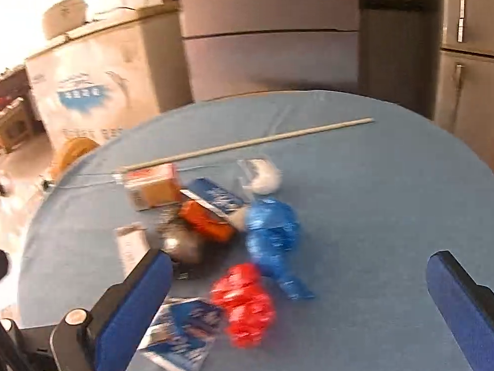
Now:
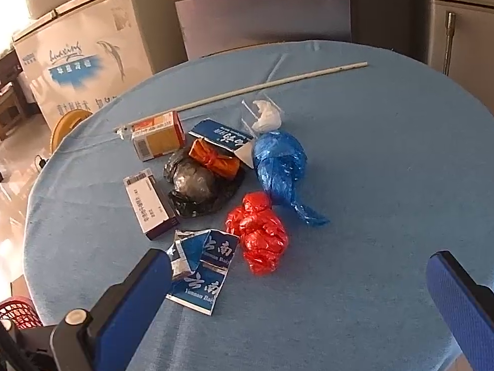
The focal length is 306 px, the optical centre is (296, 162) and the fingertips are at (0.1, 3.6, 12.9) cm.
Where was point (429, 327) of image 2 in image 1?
out of view
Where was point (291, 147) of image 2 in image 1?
[284, 218]
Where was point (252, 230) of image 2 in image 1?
[238, 303]
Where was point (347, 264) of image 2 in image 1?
[332, 341]
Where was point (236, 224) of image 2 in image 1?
[222, 295]
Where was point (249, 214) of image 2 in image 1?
[236, 288]
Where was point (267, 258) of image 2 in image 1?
[252, 332]
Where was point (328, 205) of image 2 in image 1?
[317, 279]
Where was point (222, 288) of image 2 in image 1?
[205, 356]
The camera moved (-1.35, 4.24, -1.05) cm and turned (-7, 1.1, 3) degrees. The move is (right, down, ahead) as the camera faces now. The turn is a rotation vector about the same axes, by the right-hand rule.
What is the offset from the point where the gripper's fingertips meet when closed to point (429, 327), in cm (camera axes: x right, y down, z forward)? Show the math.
In image 1: out of view, so can't triangulate
Depth ~ 24.5 cm
Right of the camera ~ 12.9 cm
Down from the camera ~ 16.0 cm
Offset = (right, down, depth) - fingertips = (12.9, 16.0, 24.5) - (0.1, 3.6, 12.9) = (12.8, 12.4, 11.6) cm
If I closed now, would that point be between the fingertips? no
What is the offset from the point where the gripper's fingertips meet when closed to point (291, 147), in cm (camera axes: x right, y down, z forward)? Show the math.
In image 1: (284, 218)
Lens distortion: small
With the camera's turn undone = (284, 218) rotated by (7, -1.1, -3) degrees = (280, 181)
Parallax in y = 181 - 147 = 34 px
Pixels from centre = 181 - 162 = 19 px
Depth = (focal length * move down - pixels from centre * move ahead) / parallax = (306 * 4.24 - 19 * (-1.05)) / 34 = (1297.44 - (-19.95)) / 34 = 1317.39 / 34 = 38.7 cm
Right of the camera = (x - centre x) * depth / focal length = (291 - 296) * 38.7 / 306 = -0.6 cm
Down from the camera = (y - centre y) * depth / focal length = (147 - 162) * 38.7 / 306 = -1.9 cm
Offset = (right, down, depth) - fingertips = (-0.6, -1.9, 38.7) - (0.1, 3.6, 12.9) = (-0.7, -5.5, 25.8) cm
If I closed now, would that point be between the fingertips? no
